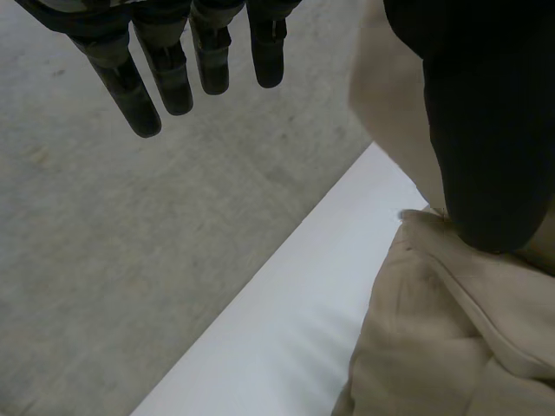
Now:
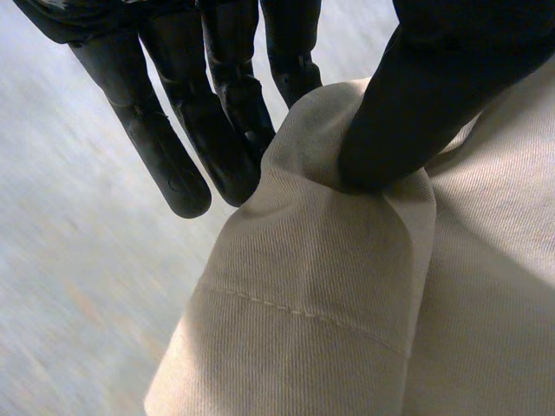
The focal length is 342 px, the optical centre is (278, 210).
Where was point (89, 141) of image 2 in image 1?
out of view
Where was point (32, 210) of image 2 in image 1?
out of view
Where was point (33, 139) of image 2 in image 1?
out of view
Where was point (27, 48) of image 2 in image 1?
out of view
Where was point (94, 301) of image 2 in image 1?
out of view
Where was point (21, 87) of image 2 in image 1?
out of view
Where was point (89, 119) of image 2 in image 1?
out of view
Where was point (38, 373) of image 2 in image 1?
out of view
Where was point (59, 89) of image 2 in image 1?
out of view
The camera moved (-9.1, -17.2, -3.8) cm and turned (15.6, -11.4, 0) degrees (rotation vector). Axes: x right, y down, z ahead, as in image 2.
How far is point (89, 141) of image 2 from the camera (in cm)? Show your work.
Match in image 1: out of view, so can't triangulate
Depth by eye ≈ 71.5 cm
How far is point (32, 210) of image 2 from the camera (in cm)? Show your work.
Match in image 1: out of view, so can't triangulate
Depth by eye ≈ 66.1 cm
